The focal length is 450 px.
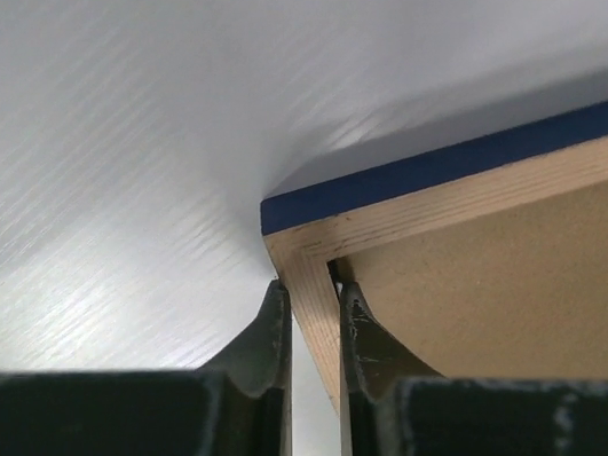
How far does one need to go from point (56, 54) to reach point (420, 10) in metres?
0.09

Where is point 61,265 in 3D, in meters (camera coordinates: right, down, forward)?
(-0.077, 0.012, 0.141)

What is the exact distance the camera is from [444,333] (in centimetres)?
16.8

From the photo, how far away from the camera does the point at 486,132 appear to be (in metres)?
0.12

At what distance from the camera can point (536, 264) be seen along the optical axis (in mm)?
153

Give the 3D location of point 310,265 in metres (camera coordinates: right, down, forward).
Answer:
(0.002, 0.010, 0.125)

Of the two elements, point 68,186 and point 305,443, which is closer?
point 68,186

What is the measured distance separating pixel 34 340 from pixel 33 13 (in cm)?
11.2

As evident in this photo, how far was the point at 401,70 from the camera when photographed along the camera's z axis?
0.367ft

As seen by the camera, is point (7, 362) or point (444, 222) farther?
point (7, 362)

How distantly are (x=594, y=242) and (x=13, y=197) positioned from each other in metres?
0.19

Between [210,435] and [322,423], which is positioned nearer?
[210,435]

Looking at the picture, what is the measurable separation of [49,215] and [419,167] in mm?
108

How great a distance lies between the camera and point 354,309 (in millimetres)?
115

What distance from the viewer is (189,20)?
101 mm

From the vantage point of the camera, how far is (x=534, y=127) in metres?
0.12

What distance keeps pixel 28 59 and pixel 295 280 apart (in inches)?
3.31

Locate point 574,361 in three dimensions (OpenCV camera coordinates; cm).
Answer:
(12.0, 5.9, 18.7)

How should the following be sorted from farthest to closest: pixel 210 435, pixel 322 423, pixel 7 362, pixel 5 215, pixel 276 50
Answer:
pixel 322 423 → pixel 7 362 → pixel 5 215 → pixel 276 50 → pixel 210 435

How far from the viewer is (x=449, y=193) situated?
0.12 m

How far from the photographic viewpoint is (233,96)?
0.11m

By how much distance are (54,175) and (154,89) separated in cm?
3.9

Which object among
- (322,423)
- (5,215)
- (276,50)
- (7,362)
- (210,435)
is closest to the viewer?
(210,435)
